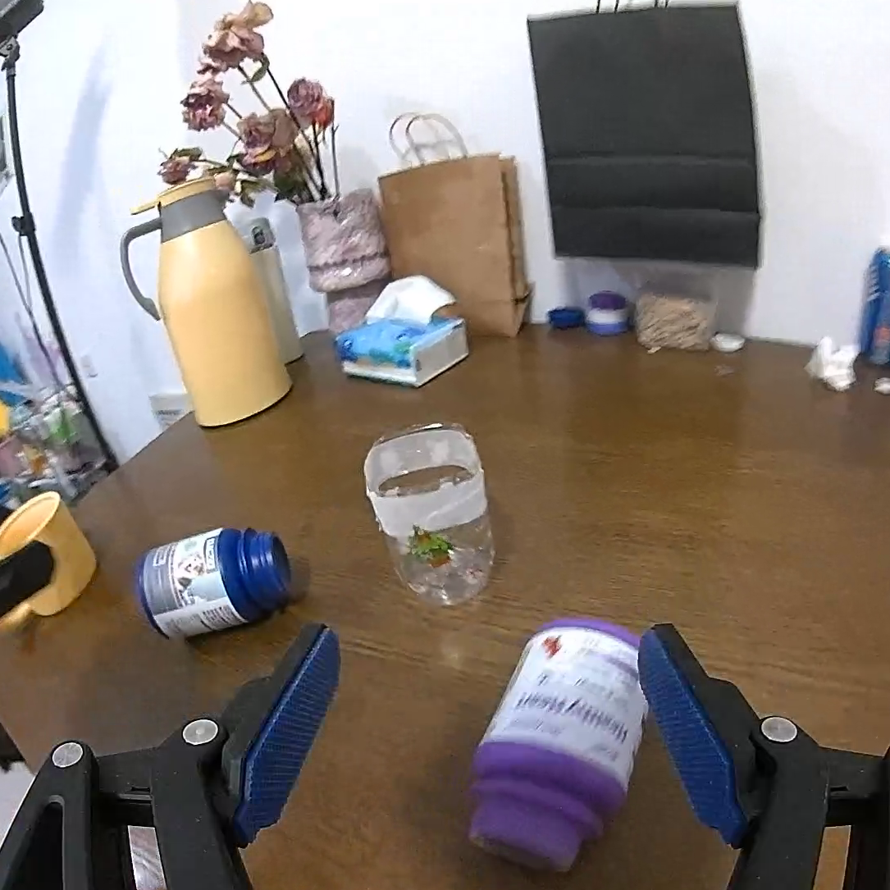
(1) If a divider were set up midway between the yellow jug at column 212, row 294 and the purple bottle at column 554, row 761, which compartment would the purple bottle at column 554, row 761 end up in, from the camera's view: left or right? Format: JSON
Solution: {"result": "right"}
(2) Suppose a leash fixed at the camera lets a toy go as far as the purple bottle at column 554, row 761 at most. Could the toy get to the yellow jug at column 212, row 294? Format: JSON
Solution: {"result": "no"}
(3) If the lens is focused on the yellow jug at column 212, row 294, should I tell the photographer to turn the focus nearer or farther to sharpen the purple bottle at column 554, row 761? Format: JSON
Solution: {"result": "nearer"}
